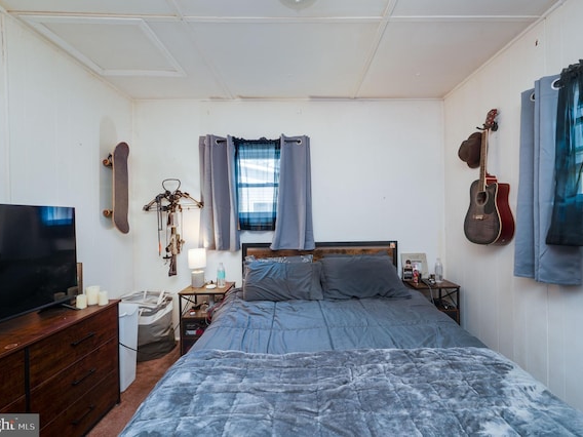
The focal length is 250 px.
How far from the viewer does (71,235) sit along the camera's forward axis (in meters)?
1.74

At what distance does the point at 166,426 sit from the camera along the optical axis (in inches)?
33.9

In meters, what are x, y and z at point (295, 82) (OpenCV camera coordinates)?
(0.04, -1.29, 2.41)

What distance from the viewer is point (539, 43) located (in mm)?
1674

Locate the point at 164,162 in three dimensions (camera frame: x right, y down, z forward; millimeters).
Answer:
(-1377, -612, 2812)

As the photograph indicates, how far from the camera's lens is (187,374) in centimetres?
114

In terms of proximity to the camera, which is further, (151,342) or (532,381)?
(151,342)

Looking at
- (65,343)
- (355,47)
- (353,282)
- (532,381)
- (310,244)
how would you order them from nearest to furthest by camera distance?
(532,381), (65,343), (355,47), (353,282), (310,244)

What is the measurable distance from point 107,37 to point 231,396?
7.87ft

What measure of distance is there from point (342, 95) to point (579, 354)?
8.87ft

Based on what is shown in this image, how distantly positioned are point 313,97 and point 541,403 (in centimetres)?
279

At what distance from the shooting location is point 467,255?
2453mm

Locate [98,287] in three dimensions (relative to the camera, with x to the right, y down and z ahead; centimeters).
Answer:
(-136, 49, 183)

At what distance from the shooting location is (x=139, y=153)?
2808mm

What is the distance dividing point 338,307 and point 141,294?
6.64ft

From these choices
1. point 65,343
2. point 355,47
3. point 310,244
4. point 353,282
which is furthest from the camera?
point 310,244

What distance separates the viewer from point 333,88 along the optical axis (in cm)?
255

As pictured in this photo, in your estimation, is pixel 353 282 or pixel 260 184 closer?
pixel 353 282

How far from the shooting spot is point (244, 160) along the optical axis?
2.75 m

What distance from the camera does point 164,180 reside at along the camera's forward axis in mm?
2800

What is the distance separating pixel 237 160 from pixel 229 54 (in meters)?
1.00

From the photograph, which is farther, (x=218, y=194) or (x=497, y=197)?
(x=218, y=194)

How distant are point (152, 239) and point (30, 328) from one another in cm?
148
